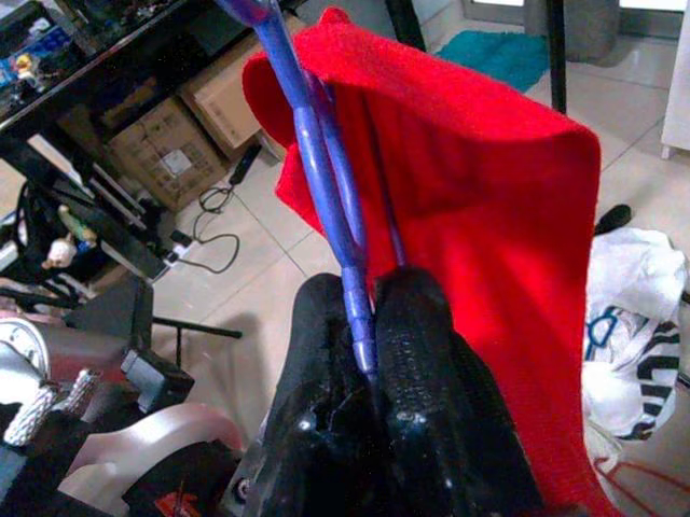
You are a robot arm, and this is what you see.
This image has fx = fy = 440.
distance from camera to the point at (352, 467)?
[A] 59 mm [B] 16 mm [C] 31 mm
[A] 59 mm
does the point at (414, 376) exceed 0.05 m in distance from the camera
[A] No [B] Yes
[B] Yes
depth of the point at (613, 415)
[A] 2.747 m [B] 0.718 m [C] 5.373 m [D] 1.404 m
[B] 0.718 m
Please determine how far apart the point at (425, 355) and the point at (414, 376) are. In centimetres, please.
0.4 cm
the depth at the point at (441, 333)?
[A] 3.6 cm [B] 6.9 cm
[B] 6.9 cm
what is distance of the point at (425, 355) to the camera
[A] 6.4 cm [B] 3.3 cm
[A] 6.4 cm
